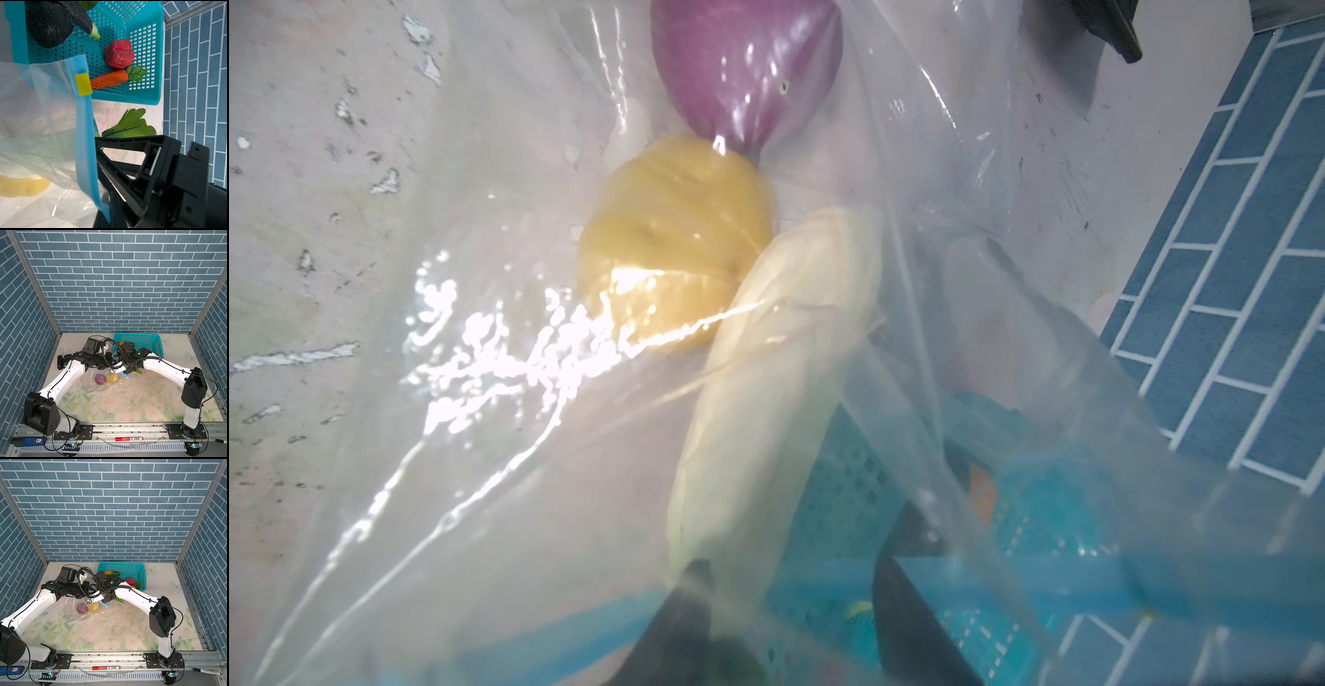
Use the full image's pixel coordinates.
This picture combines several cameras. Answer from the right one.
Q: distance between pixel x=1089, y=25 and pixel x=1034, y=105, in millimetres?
~56 mm

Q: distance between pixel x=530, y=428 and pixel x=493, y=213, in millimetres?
~91 mm

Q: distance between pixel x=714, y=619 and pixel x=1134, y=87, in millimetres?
~494 mm

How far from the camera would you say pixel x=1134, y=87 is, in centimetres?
Maybe 33.4 cm.

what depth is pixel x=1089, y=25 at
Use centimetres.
About 27.2 cm from the camera.

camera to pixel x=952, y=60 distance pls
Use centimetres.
It's roughly 23.9 cm from the lens.

